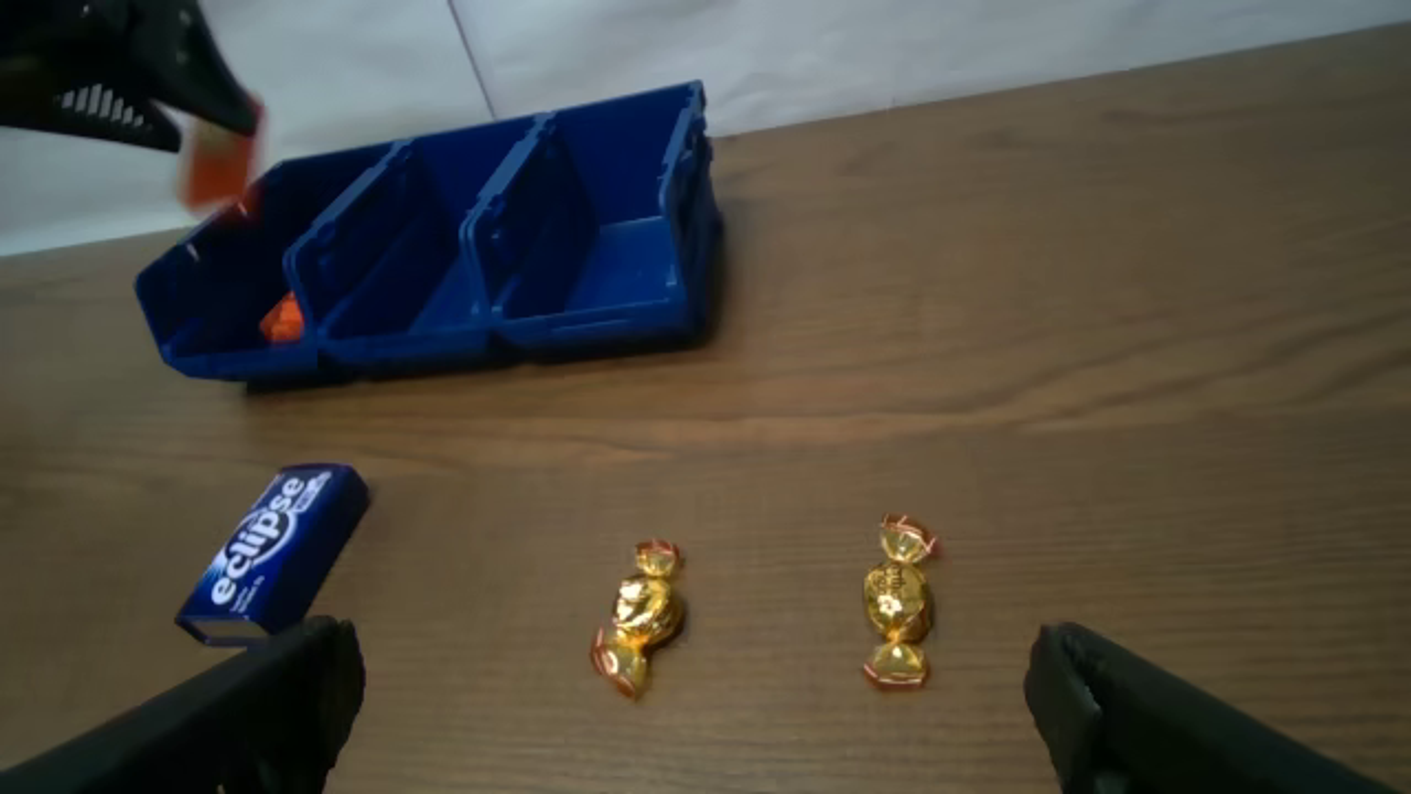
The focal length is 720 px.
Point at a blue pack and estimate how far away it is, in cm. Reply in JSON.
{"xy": [272, 563], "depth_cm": 28.0}
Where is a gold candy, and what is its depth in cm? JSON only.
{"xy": [649, 609], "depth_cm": 24.2}
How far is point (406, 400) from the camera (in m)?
0.387
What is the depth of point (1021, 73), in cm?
51.1
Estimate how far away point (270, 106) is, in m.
0.595
